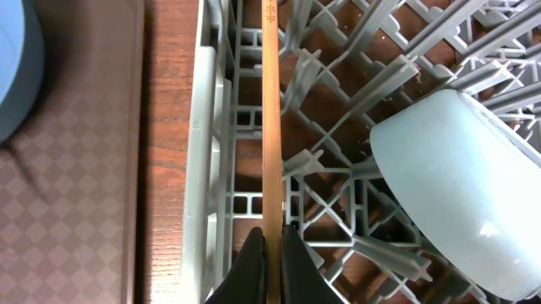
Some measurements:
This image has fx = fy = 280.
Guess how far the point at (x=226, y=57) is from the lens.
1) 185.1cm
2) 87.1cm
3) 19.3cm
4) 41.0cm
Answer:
3
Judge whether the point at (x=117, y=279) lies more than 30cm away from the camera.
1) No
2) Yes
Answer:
1
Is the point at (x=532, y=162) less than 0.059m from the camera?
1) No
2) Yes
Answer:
1
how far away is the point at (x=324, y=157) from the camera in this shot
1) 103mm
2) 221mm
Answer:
2
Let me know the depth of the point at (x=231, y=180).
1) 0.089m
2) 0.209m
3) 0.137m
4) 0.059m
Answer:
2
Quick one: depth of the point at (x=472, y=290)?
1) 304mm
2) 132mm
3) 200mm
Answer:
3
